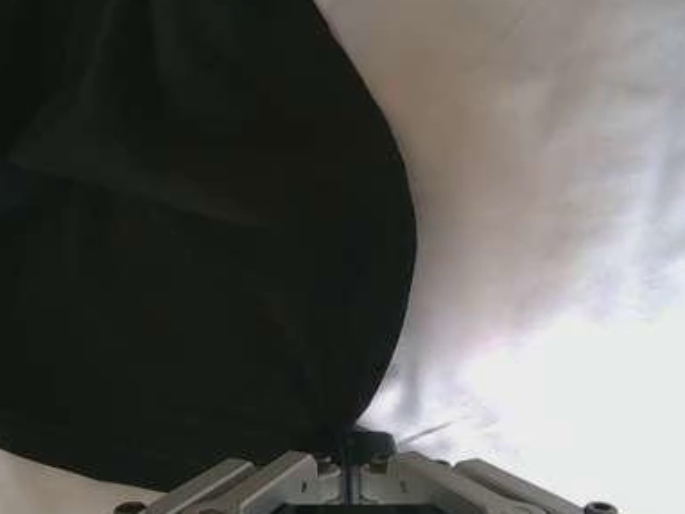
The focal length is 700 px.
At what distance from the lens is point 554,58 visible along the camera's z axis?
0.719 ft

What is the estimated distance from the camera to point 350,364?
22.3 centimetres

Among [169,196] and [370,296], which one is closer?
[370,296]

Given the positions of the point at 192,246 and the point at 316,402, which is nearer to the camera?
the point at 316,402

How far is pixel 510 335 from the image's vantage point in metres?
0.209

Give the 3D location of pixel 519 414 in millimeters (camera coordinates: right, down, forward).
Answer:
(51, 46, 207)

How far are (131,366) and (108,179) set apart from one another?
0.079m

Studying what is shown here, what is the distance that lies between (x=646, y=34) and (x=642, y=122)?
0.086 ft

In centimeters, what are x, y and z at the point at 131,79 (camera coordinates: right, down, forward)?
(-9.3, -7.8, 30.7)

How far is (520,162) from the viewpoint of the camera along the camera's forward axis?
217 mm

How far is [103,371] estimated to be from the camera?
0.274 metres

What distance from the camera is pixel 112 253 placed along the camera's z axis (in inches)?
11.37

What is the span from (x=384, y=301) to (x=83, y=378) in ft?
0.439

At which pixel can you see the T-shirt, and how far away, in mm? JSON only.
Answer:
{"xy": [155, 206], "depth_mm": 281}

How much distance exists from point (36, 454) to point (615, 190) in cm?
23.9

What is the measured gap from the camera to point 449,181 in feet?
0.752

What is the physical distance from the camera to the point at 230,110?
0.280 m

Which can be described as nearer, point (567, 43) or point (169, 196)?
point (567, 43)
